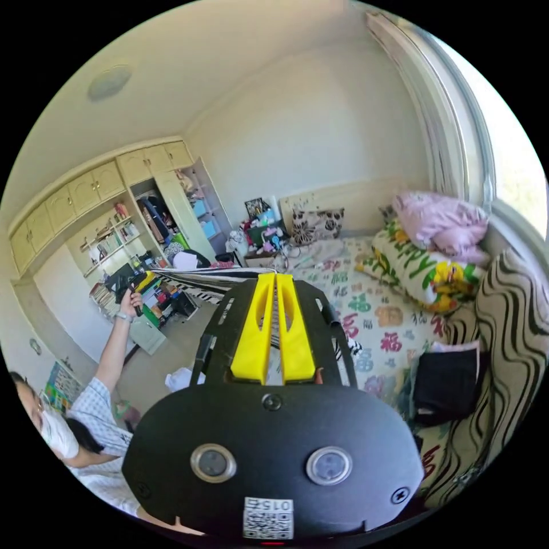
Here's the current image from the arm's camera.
The point at [347, 394] and the point at [235, 151] differ in depth, and the closer of them is the point at [347, 394].
The point at [152, 218] has a depth from the camera of 1.59 m.
The point at [286, 343] lies at roughly 0.07 m from the camera.
Between the point at [388, 368] and the point at [294, 152], the more distant from the lens is the point at [294, 152].
The depth of the point at [380, 192] is 1.27 m.
